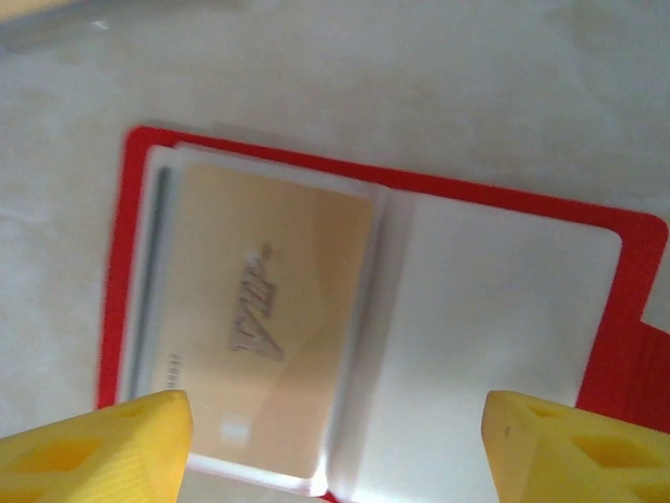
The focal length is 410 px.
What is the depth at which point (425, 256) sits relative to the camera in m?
0.12

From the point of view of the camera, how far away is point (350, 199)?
114 mm

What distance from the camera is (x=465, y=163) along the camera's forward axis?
121mm

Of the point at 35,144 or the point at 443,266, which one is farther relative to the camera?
the point at 35,144

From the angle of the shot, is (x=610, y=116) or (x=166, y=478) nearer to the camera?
(x=166, y=478)

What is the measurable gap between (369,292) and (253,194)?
4.3 centimetres

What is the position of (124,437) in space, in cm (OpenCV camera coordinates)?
(-3.5, 3.0, 6.9)

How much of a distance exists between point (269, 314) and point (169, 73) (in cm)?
8.2

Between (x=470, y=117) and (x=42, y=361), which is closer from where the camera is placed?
(x=470, y=117)

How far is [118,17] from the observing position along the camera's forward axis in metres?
0.13

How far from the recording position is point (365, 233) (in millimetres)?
115

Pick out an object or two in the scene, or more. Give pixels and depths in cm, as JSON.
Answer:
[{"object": "open card holder", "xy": [628, 367], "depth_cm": 11.9}, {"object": "tan card", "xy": [262, 325], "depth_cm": 11.9}]

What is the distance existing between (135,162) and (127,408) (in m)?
0.08

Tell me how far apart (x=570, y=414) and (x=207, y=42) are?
13.6cm

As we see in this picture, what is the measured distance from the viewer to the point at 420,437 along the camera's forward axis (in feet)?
0.40

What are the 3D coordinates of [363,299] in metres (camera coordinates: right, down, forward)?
(0.008, 0.012, 0.117)

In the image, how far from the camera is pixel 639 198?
0.382 ft

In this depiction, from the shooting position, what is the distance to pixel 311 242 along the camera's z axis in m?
0.12
